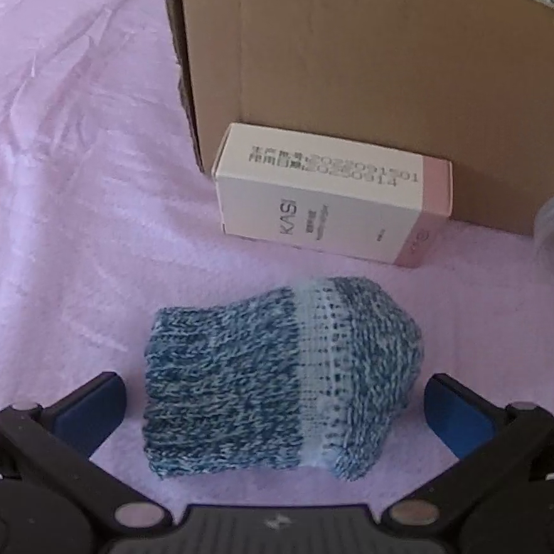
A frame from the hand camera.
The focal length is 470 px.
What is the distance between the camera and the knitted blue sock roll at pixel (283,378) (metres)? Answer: Approximately 0.120 m.
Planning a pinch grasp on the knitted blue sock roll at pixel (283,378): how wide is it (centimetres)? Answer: Approximately 5.2 cm.
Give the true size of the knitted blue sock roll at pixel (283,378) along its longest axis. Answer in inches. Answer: Approximately 3.0 in.
